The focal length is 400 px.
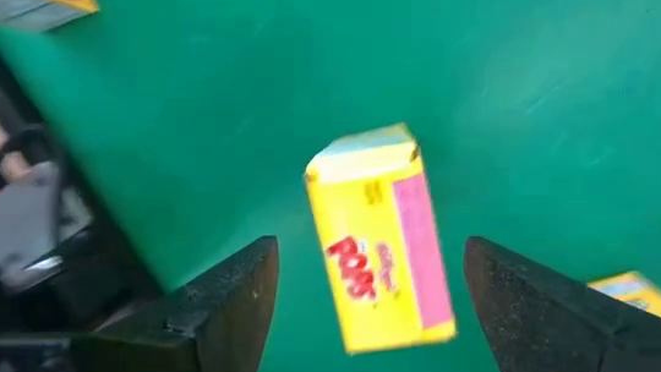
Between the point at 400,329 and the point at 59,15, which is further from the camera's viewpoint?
the point at 59,15

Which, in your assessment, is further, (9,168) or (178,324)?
(9,168)

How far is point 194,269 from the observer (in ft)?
0.88

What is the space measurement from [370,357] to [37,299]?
206 millimetres

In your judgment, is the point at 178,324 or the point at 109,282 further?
the point at 109,282

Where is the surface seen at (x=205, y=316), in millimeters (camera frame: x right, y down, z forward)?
(-20, 21, 64)

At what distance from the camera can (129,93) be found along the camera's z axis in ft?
0.82

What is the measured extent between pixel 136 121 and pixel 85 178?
0.05m

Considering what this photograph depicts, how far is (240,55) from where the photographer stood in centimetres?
24.6

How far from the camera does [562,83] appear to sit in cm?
23.7

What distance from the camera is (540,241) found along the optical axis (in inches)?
9.85

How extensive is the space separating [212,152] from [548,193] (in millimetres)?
215

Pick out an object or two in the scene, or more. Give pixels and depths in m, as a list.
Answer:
- yellow cereal box (380, 245): 0.134 m

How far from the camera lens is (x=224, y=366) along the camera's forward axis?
2.76 inches

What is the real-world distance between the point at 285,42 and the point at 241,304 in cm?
20.1

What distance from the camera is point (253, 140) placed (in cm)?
25.4

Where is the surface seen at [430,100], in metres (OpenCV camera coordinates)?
(0.062, -0.053, 0.245)

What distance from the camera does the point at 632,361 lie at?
0.174 ft
